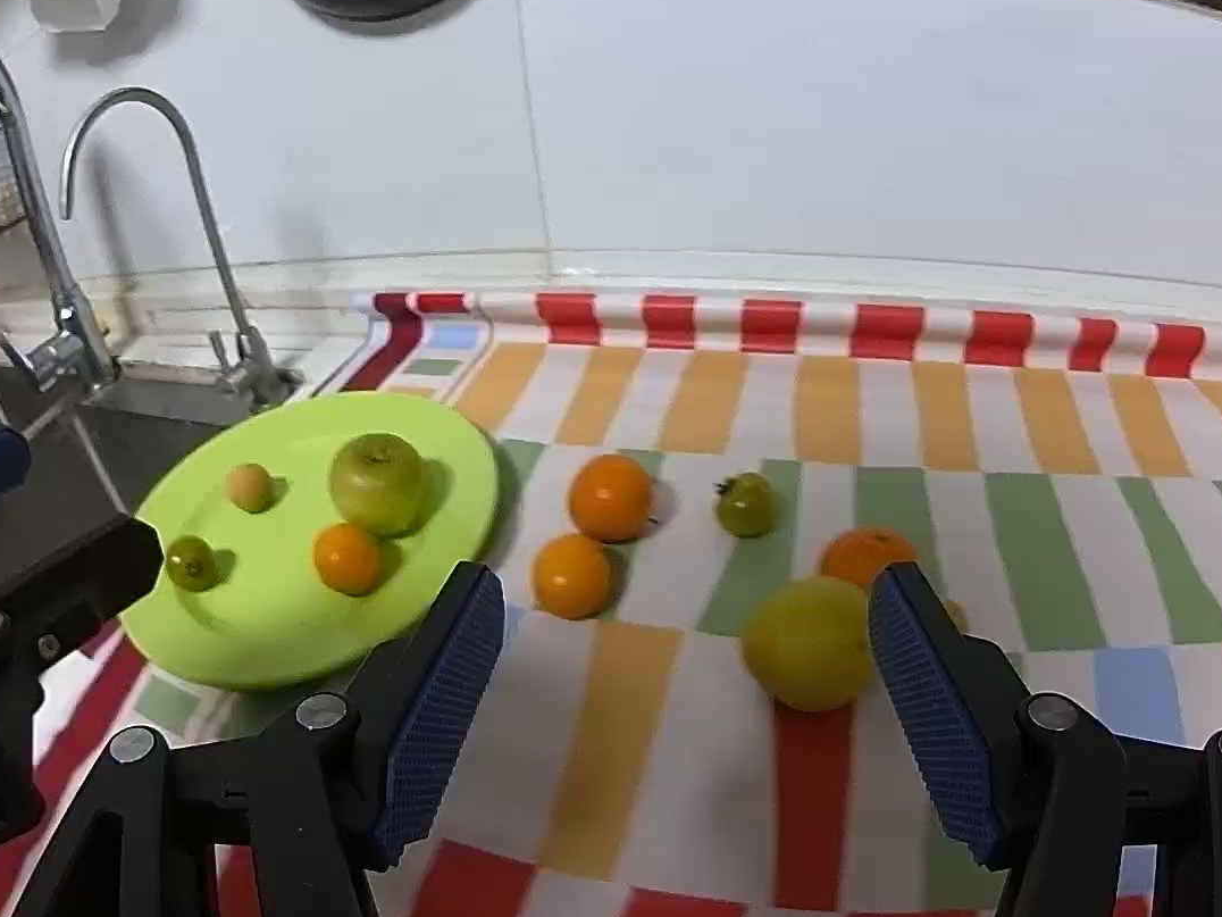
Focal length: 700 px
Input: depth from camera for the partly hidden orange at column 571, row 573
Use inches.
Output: The camera is 10.7 inches from the partly hidden orange at column 571, row 573.
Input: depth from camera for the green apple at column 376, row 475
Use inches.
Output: The camera is 11.7 inches from the green apple at column 376, row 475.
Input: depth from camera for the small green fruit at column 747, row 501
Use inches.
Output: The camera is 12.1 inches from the small green fruit at column 747, row 501.
